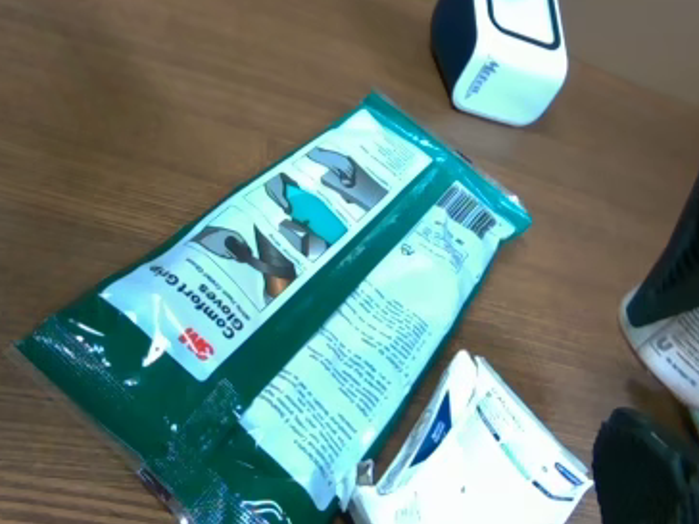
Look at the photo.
Aligning the TCP with the packet located at (242, 352) requires a shift to the left.
Ignoring sideways offset, the packet located at (242, 352) is ahead of the fingertips along the gripper's pointing direction by 15.0 centimetres.
